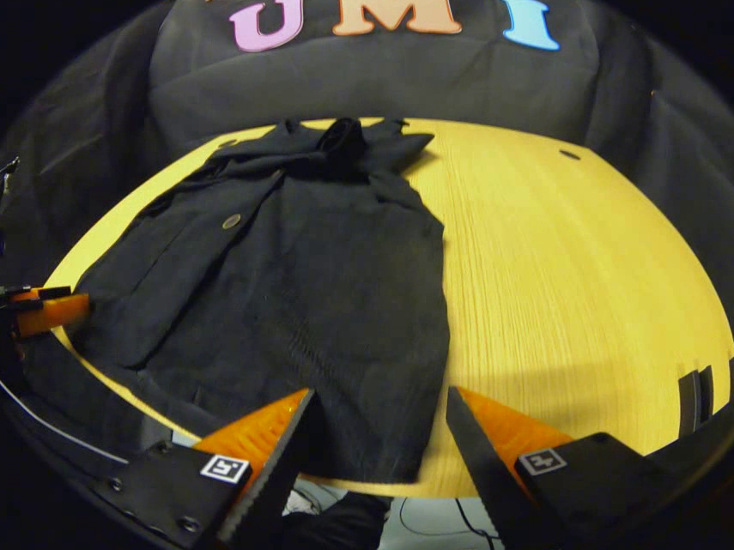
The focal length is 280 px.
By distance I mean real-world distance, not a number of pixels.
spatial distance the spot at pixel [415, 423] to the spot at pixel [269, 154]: 360 mm
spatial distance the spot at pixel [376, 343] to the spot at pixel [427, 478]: 87 mm
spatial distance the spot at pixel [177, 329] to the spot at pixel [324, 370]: 110 mm
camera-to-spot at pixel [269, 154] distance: 321 mm
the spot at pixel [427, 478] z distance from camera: 99 mm
